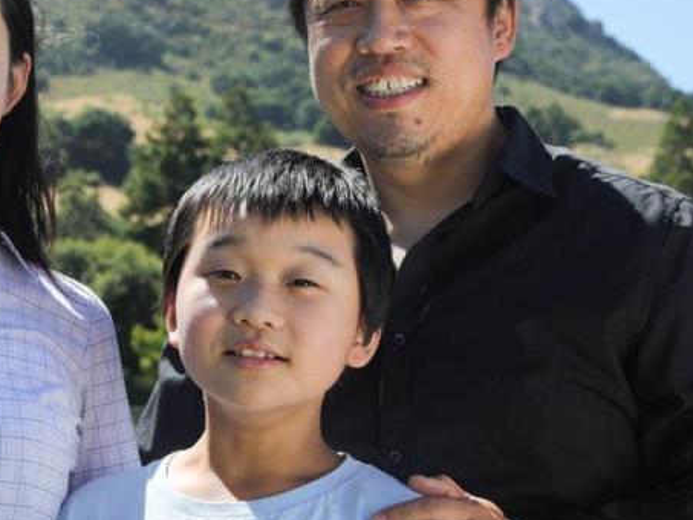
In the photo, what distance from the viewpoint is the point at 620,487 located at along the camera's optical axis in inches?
131

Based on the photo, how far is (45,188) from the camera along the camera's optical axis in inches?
136

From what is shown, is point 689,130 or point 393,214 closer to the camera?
point 393,214

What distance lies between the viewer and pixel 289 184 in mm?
2979

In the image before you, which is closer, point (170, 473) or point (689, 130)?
point (170, 473)

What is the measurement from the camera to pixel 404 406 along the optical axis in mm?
3320

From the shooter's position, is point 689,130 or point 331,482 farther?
point 689,130

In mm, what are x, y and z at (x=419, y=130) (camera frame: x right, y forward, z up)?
(164, 3585, 289)

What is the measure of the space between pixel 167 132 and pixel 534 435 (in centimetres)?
5686

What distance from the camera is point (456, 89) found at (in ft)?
11.8

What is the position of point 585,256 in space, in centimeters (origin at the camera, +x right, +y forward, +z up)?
(49, 332, 1)

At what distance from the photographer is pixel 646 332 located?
128 inches

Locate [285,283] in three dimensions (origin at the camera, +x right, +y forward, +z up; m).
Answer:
(-0.11, 2.91, -0.04)

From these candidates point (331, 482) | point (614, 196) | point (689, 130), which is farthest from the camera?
point (689, 130)

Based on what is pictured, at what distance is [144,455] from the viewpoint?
3.66 meters

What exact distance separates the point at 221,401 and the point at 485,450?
2.14 feet

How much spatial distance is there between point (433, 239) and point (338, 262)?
0.51 metres

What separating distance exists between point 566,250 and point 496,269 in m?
0.15

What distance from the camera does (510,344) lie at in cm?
329

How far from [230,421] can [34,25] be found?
3.30 feet

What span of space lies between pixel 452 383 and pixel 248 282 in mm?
598

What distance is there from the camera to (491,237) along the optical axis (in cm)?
344

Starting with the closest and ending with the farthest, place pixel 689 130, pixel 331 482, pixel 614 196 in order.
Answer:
pixel 331 482 → pixel 614 196 → pixel 689 130
